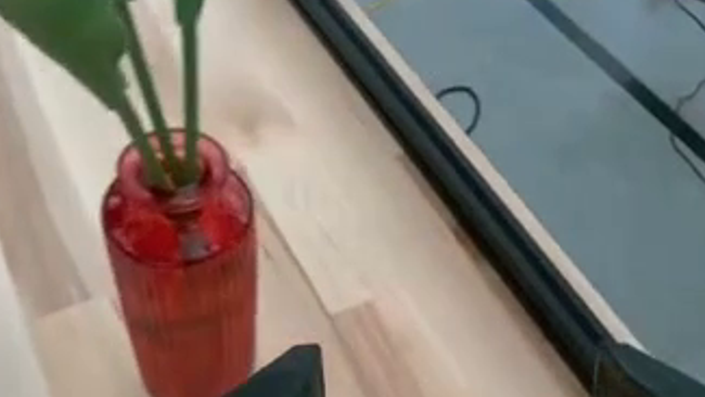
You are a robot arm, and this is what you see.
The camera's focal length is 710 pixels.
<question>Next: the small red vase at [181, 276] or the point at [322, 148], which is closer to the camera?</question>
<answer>the small red vase at [181, 276]</answer>
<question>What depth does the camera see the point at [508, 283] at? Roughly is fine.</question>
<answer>38 cm</answer>
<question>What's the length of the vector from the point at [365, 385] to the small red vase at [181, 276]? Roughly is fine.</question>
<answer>13 cm</answer>
